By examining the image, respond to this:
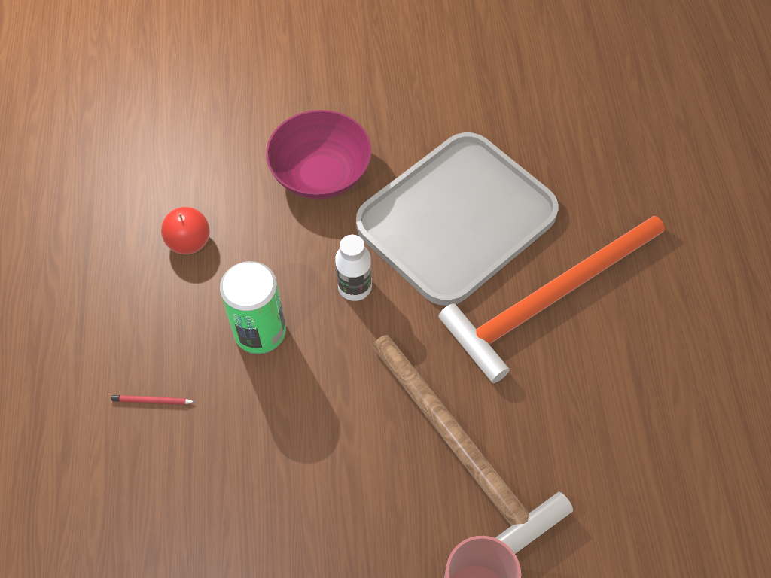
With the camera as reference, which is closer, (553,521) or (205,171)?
(553,521)

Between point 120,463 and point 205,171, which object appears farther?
point 205,171

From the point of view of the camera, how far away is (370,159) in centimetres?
133.2

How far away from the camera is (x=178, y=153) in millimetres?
1404

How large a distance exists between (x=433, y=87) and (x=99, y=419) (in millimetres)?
665

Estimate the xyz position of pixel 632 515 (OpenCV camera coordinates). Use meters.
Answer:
(0.282, 0.259, 1.142)

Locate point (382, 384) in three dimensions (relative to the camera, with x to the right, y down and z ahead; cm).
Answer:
(-0.3, 11.7, 122.5)

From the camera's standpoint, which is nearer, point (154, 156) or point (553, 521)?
point (553, 521)

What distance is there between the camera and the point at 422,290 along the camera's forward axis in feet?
4.187

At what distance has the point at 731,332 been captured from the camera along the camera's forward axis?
1.257 meters

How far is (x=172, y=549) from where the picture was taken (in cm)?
112.7

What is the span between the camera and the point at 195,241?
1284 mm

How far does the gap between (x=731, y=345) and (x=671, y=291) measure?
0.100 meters

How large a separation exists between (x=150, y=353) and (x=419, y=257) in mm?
365

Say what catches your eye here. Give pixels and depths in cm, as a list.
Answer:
- bottle (353, 269): 122.0 cm
- tray (456, 217): 134.2 cm

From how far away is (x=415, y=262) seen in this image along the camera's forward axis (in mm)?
1308

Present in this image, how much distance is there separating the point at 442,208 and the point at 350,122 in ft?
0.572

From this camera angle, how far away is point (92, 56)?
4.904 ft
